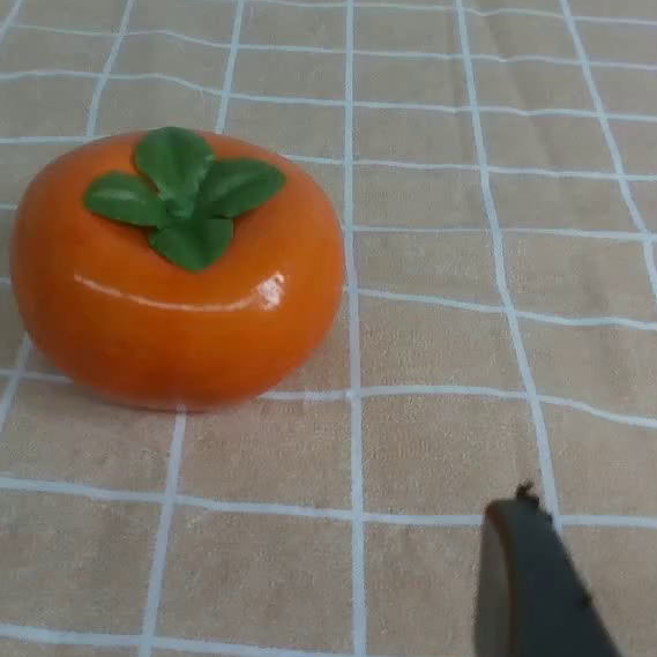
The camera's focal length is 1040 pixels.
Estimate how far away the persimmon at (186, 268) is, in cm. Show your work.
Real span ≈ 8.5 cm
Edges: (10, 263), (344, 273)
Span in the image = √((344 - 10)² + (273 - 263)²) = 334 px
Distance = focal length × real span / span in the image = 1040 × 8.5 / 334 = 26.5 cm
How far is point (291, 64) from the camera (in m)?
0.43
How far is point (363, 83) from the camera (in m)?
0.42
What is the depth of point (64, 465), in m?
0.27
